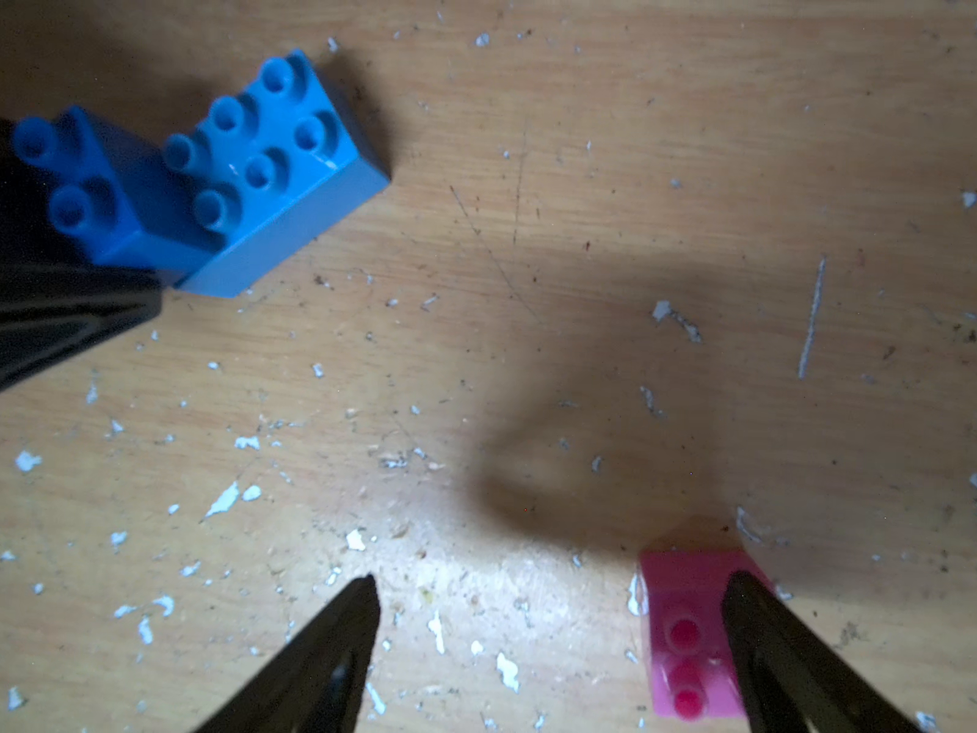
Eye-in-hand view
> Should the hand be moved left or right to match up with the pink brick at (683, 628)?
right
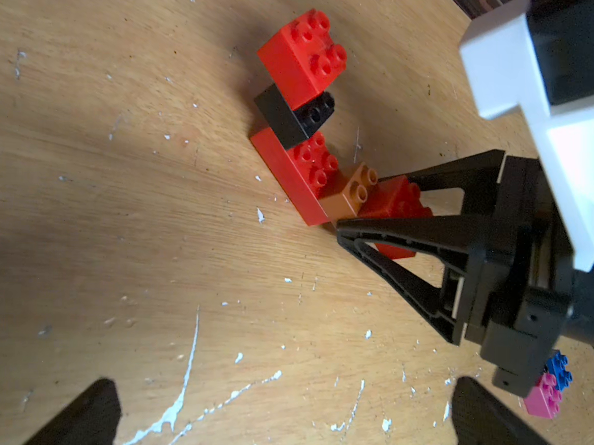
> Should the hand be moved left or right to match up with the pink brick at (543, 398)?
right
